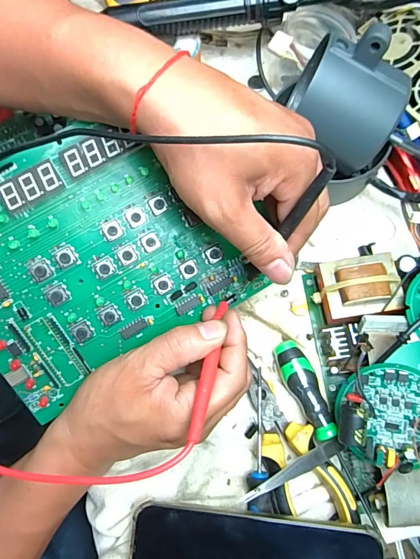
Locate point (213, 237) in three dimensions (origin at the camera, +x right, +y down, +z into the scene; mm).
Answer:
(2, -29, 288)

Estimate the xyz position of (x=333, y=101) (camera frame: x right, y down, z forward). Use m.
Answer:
(0.089, -0.126, 0.297)

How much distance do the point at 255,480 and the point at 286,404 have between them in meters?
0.062

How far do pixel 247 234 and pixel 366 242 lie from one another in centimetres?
17.2

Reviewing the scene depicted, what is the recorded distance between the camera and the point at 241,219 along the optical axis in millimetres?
222

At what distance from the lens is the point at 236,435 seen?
11.61 inches

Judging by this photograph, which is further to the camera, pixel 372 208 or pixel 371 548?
pixel 372 208

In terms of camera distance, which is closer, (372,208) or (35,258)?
(35,258)

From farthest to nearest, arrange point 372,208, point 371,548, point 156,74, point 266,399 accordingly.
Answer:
point 372,208, point 266,399, point 371,548, point 156,74

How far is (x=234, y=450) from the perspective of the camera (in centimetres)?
28.9

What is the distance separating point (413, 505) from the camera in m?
0.249

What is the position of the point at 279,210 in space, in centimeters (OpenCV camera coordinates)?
(4.1, -4.0, 23.6)

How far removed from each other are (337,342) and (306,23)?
0.307 meters

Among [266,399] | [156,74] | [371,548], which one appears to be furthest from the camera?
[266,399]

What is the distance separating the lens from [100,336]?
275 mm

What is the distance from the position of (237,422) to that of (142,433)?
9.5 cm

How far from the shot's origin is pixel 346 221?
363 millimetres

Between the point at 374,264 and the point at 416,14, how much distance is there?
237mm

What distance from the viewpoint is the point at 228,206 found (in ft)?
0.704

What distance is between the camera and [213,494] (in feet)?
0.898

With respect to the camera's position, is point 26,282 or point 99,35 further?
point 26,282

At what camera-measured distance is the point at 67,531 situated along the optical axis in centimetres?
32.1

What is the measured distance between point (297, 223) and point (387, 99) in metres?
0.138
